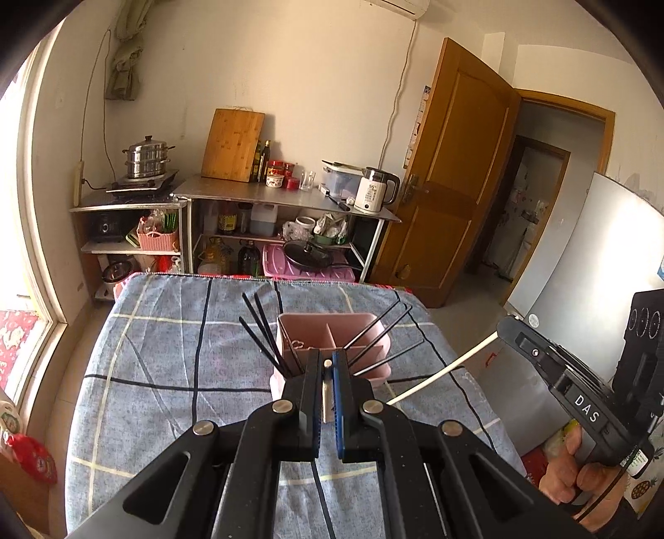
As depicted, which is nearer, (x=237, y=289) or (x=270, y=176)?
(x=237, y=289)

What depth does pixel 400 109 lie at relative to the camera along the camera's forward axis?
4.479 ft

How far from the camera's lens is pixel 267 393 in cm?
37.6

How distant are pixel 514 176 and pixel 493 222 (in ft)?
2.333

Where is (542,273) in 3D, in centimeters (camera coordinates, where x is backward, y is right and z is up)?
(-200.5, 226.6, 18.0)

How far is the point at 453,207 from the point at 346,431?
1.769m

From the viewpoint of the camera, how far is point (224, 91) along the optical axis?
106.8 cm

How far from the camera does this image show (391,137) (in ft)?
4.860

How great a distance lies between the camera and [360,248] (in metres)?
1.656

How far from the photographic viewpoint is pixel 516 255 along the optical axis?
126.79 inches

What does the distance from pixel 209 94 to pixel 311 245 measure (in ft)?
3.805

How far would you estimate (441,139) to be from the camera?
120.2cm

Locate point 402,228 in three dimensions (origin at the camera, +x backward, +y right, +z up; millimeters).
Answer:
(-1521, 459, 386)

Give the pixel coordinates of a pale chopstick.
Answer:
(327, 394)

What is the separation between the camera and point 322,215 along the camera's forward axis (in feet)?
5.011

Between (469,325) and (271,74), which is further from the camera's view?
(469,325)

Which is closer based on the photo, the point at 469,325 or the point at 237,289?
the point at 237,289

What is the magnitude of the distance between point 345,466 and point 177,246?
1240 mm
